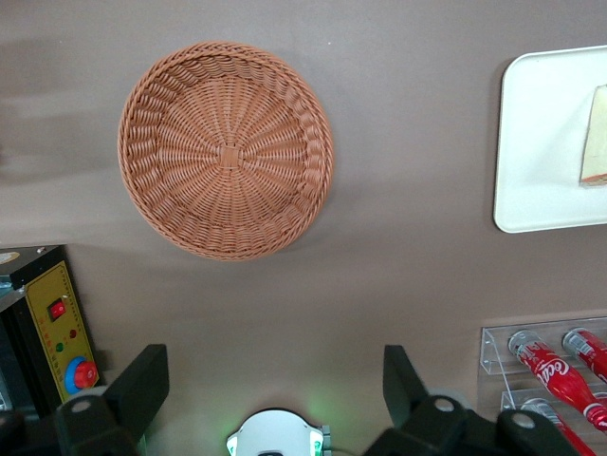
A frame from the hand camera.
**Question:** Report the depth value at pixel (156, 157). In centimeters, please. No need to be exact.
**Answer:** 54 centimetres

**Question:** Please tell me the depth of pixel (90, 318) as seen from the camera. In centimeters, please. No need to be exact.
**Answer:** 63 centimetres

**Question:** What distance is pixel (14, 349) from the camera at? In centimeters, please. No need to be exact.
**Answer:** 50 centimetres

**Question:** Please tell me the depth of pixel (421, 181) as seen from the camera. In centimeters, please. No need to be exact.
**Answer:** 57 centimetres

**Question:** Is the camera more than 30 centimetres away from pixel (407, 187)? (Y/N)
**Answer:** Y

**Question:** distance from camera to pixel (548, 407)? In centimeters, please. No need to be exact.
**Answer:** 59 centimetres

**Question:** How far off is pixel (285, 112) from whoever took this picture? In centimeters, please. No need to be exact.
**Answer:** 52 centimetres

